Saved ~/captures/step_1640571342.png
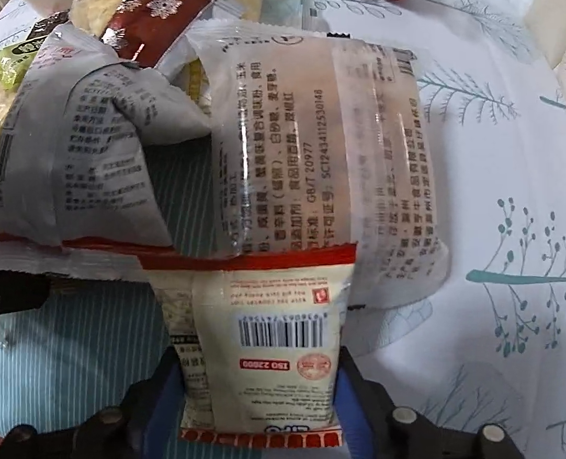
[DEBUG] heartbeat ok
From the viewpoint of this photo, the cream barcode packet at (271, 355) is 9.7 centimeters away.
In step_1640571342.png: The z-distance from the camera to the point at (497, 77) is 18.2 centimeters.
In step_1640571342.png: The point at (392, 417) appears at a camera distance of 7.1 centimeters.
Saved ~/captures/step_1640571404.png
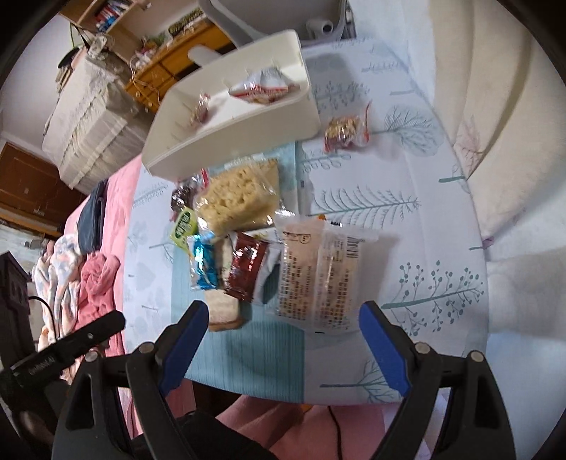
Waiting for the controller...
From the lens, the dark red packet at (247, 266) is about 24.4 centimeters away.
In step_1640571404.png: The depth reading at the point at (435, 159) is 21.5 centimeters.
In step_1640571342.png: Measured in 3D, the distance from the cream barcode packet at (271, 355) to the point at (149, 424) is 4.4 centimeters.
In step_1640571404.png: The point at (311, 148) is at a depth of 28.3 centimeters.
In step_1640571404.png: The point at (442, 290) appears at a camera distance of 18.9 centimeters.
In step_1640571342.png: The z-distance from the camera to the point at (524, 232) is 15.0 centimeters.
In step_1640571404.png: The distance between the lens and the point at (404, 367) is 6.3 centimeters.
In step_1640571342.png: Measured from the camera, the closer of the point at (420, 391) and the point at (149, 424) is the point at (149, 424).
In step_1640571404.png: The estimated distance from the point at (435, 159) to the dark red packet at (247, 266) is 27.5 centimeters.
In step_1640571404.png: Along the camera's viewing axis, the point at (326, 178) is 26.7 centimeters out.
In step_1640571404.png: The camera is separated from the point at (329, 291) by 19.2 centimeters.
